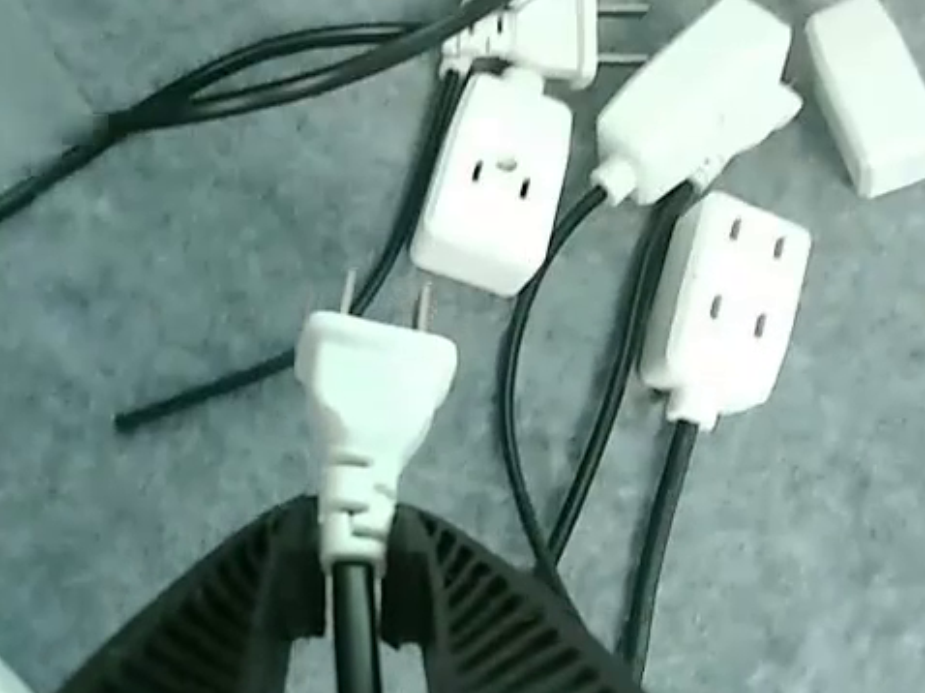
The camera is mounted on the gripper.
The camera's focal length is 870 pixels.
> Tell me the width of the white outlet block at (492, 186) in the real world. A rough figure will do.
30 millimeters wide.
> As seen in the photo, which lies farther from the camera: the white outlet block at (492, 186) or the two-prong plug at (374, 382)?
It's the white outlet block.
